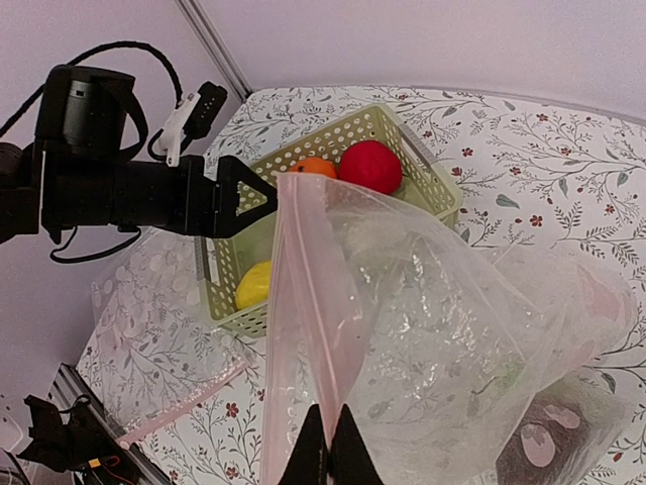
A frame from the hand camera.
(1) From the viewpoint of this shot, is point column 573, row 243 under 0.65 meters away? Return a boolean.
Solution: True
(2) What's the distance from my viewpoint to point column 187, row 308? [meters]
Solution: 0.467 meters.
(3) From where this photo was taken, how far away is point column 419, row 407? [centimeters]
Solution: 29.9 centimeters.
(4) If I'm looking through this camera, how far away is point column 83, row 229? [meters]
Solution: 0.526 meters.
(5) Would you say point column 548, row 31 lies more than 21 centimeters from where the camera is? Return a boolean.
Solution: True
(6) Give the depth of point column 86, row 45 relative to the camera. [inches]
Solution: 17.2 inches.
